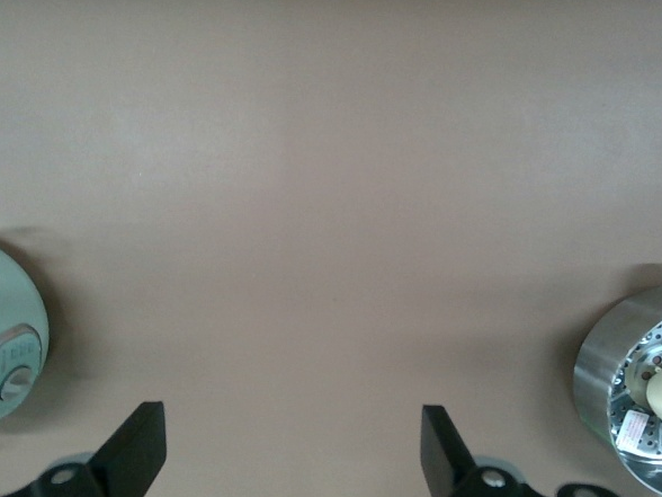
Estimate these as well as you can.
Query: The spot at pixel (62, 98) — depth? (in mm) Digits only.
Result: 531
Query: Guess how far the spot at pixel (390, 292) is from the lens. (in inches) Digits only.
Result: 21.5
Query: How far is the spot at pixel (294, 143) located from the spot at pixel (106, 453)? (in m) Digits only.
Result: 0.453
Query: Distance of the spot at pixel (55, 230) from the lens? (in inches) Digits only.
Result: 21.7
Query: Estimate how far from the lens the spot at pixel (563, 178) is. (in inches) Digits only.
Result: 20.7
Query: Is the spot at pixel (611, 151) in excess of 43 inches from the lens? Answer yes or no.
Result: No.
